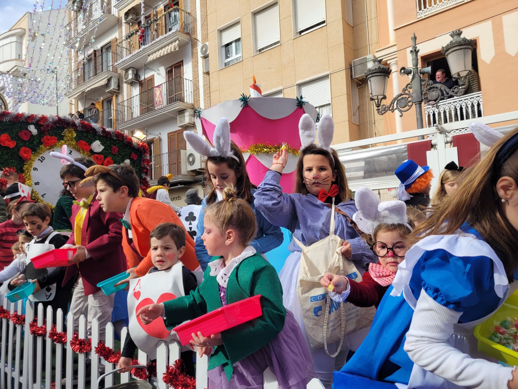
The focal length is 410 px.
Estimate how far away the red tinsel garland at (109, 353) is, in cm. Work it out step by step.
Endpoints: (95, 347), (119, 360)
Physical span ≈ 16.0 cm
Span in pixels = √((119 - 95)² + (360 - 347)²) = 27 px
Distance from the camera = focal length × physical span / span in pixels = 410 × 16.0 / 27 = 243.0 cm
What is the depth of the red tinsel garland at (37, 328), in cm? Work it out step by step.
Endpoints: (36, 317), (36, 336)
Physical span ≈ 13.9 cm
Span in pixels = 336 - 317 = 19 px
Distance from the camera = focal length × physical span / span in pixels = 410 × 13.9 / 19 = 299.9 cm
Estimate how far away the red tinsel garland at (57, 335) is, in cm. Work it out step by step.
Endpoints: (49, 330), (66, 341)
Physical span ≈ 14.1 cm
Span in pixels = √((66 - 49)² + (341 - 330)²) = 20 px
Distance from the camera = focal length × physical span / span in pixels = 410 × 14.1 / 20 = 289.1 cm
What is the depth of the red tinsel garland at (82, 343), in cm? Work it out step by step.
Endpoints: (71, 339), (90, 350)
Physical span ≈ 14.2 cm
Span in pixels = √((90 - 71)² + (350 - 339)²) = 22 px
Distance from the camera = focal length × physical span / span in pixels = 410 × 14.2 / 22 = 264.6 cm
